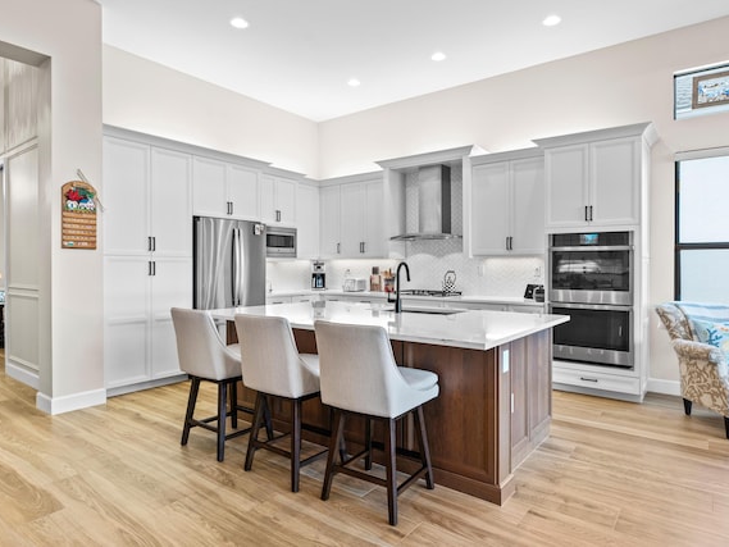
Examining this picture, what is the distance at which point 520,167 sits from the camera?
17.1 feet

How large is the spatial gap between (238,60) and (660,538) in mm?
5554

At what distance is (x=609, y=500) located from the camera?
2.58m

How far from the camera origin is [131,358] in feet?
15.5

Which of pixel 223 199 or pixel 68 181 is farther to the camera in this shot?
pixel 223 199

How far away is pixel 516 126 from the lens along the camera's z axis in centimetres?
565

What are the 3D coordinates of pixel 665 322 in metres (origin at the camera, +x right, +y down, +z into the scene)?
(2.63, 0.43, 4.15)

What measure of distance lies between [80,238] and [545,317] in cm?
394

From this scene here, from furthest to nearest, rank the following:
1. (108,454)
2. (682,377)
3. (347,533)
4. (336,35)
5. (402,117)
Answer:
1. (402,117)
2. (336,35)
3. (682,377)
4. (108,454)
5. (347,533)

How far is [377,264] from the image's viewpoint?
6.92 meters

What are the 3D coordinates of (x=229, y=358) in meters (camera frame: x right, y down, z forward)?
(-0.90, 0.56, 3.14)

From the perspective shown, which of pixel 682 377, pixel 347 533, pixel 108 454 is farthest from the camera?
pixel 682 377

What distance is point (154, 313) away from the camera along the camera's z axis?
4.91 meters

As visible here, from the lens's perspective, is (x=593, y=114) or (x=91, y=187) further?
(x=593, y=114)

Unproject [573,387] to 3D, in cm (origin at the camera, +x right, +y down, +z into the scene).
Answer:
(210, 115, 476)

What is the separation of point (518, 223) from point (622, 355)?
171 cm

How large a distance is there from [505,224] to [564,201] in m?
0.77

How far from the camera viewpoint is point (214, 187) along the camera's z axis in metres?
5.46

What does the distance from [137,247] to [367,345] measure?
341 centimetres

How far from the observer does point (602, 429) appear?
12.1ft

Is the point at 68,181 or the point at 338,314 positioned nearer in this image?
the point at 338,314

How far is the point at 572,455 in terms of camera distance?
318 cm

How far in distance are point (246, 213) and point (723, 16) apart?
5247 mm
